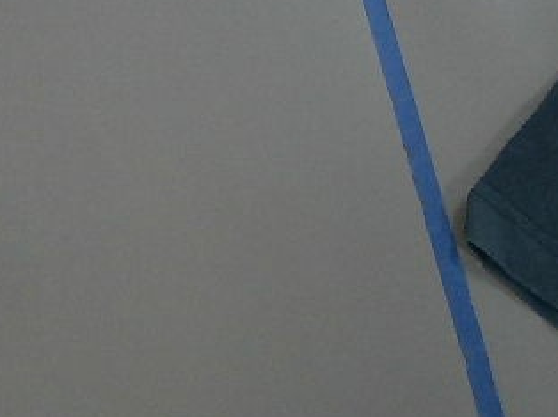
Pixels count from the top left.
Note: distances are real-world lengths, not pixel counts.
- range point (498, 112) to point (468, 39): 3cm
- point (480, 270) range from camera: 33cm
- depth reading for point (468, 39): 35cm
- point (196, 62) distance from lens: 34cm
